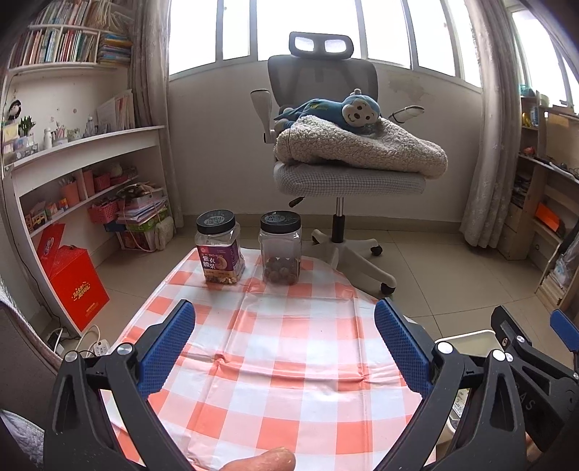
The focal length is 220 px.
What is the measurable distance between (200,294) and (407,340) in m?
0.522

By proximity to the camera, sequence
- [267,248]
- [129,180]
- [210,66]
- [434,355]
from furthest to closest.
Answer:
[129,180] > [210,66] > [267,248] > [434,355]

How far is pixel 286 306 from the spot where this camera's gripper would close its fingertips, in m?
0.365

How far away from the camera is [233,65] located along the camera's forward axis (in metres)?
1.014

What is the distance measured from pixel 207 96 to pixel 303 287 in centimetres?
126.4

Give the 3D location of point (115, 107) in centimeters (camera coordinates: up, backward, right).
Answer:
(82.8, -89.4, -105.8)

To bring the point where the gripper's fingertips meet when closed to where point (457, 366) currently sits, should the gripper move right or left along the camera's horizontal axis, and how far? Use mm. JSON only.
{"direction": "right", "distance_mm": 62}

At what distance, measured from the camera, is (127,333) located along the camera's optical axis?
381 mm

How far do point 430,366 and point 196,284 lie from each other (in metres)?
0.576

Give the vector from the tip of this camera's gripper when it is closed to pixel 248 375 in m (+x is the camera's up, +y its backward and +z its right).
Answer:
(-0.197, -0.198, -0.063)

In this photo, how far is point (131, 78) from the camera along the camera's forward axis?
90.6cm

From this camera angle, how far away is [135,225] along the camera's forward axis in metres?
1.101

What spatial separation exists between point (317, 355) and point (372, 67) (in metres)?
1.171

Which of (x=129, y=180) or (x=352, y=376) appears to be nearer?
(x=352, y=376)

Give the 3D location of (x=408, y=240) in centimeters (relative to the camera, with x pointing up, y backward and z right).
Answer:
(-0.2, -125.3, 77.7)

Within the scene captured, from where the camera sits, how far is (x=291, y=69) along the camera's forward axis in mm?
809

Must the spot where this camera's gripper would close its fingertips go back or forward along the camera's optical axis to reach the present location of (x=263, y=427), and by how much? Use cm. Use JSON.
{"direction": "forward", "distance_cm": 11.2}

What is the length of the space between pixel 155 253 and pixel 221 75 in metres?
1.176

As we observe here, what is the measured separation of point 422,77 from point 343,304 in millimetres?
1418

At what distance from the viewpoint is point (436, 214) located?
1289mm

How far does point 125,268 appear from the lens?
1077mm

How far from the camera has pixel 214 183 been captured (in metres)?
1.370

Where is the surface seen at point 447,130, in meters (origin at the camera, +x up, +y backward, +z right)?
(0.701, -1.022, 1.046)

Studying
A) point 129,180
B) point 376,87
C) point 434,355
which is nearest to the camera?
point 434,355

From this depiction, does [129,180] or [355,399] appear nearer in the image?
[355,399]

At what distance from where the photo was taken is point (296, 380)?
0.318m
